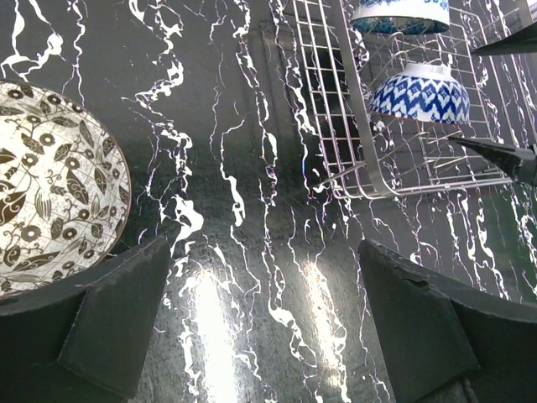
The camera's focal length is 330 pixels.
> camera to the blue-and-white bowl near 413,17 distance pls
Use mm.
approx. 352 mm
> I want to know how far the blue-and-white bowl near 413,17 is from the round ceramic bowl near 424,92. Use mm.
approx. 86 mm
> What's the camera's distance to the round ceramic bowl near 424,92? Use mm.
approx. 344 mm
